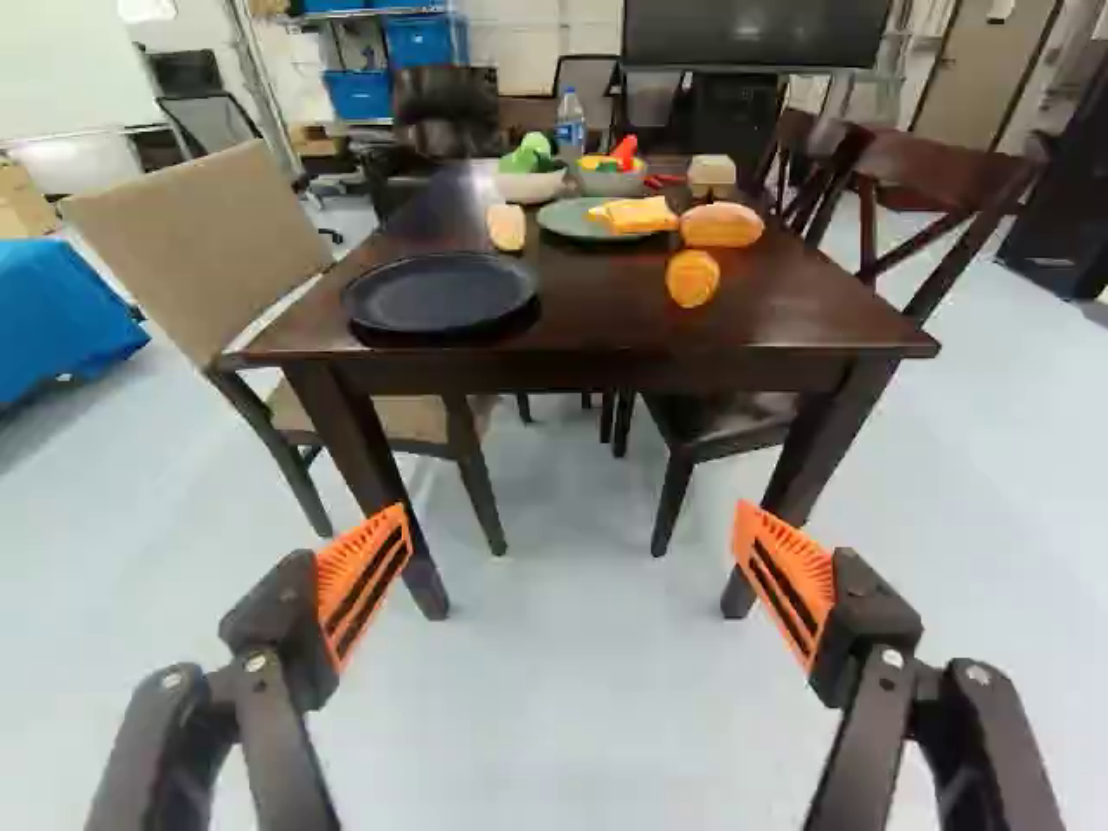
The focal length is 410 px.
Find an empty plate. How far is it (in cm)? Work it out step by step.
Position in the image: (444, 295)
Endpoints: (341, 299), (535, 290)
Apparent size = √((535 - 341)² + (299 - 290)²) = 194 px
True size ≈ 23.7 cm
Depth = focal length · true size / apparent size = 410 · 23.7 / 194 = 50.1 cm
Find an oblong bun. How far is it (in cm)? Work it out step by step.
Position in the image: (724, 225)
Endpoints: (679, 225), (764, 225)
Apparent size = 764 - 679 = 85 px
True size ≈ 13.3 cm
Depth = focal length · true size / apparent size = 410 · 13.3 / 85 = 64.2 cm
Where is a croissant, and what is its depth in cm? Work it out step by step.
Position in the image: (693, 277)
Endpoints: (665, 279), (719, 279)
Apparent size = 719 - 665 = 54 px
True size ≈ 6.7 cm
Depth = focal length · true size / apparent size = 410 · 6.7 / 54 = 50.9 cm
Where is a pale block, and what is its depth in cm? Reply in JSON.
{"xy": [714, 172], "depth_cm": 90.3}
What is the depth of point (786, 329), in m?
0.48
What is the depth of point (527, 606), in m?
0.92
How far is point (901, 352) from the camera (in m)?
0.46
